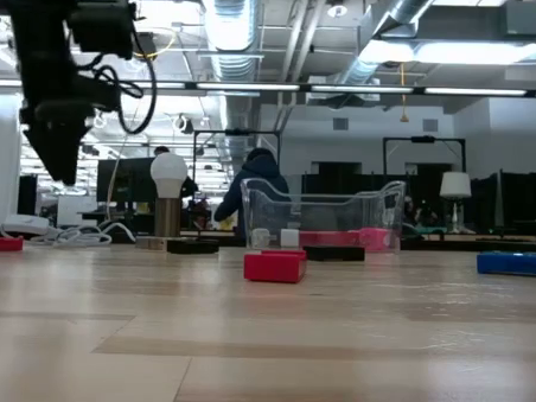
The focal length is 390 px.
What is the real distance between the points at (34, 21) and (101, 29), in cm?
6.9
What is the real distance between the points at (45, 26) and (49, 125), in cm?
12.7
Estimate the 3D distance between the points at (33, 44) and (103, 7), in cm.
8.9
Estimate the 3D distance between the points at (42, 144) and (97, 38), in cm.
14.0
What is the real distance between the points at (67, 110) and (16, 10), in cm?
13.8
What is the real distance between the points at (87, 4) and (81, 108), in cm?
14.0
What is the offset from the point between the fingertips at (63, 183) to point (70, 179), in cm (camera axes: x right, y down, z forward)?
2.3, -0.4, -3.2
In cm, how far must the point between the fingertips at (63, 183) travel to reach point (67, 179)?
4.0
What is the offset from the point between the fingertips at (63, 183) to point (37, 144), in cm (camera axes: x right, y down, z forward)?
-3.9, -5.1, 1.1
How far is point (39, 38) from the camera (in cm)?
43.1
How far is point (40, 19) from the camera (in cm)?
43.0
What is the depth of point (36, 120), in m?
0.39
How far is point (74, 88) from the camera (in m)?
0.46
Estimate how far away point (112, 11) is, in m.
0.45
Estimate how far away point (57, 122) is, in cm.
39.2
